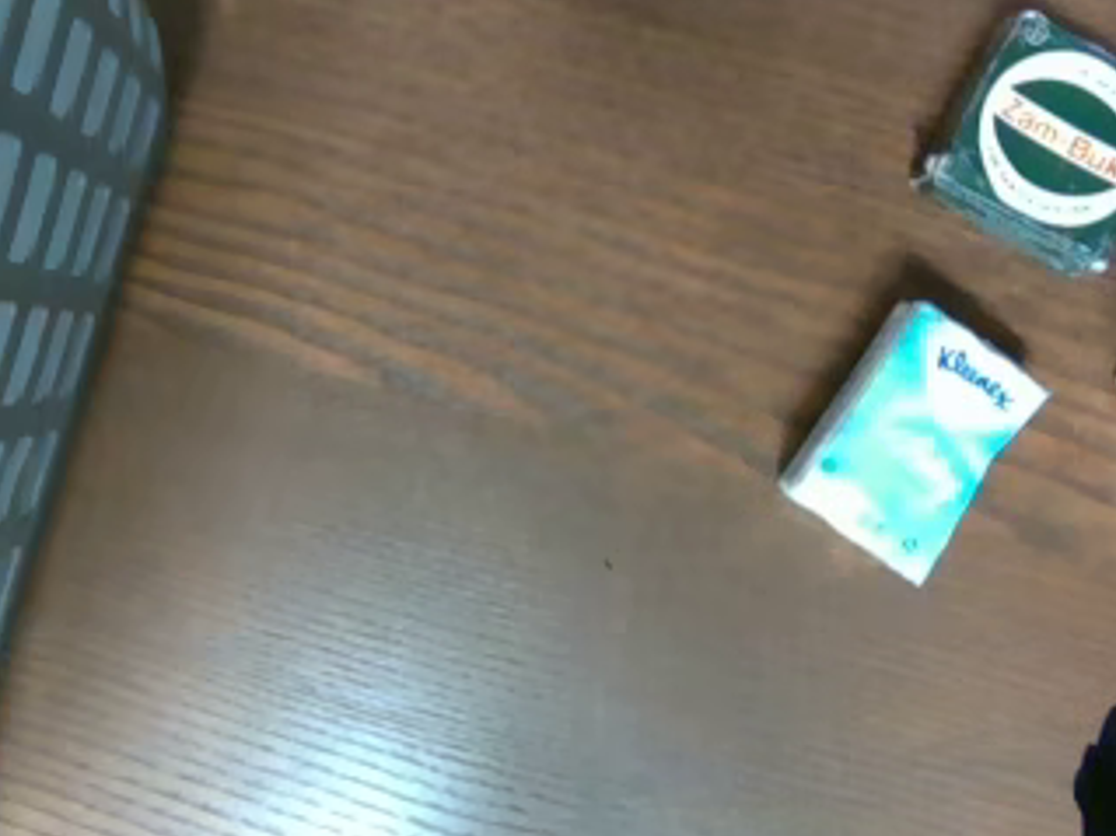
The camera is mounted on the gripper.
Operator: Panning which way, left or right, would bring the mint wipes pack through the centre of the view before it exits?
Robot: Right.
Operator: Trimming one side off the image so that the dark green round-labelled Zam-Buk tin @ 1068,120 is cut out, which side goes, the left or right?
Robot: Right.
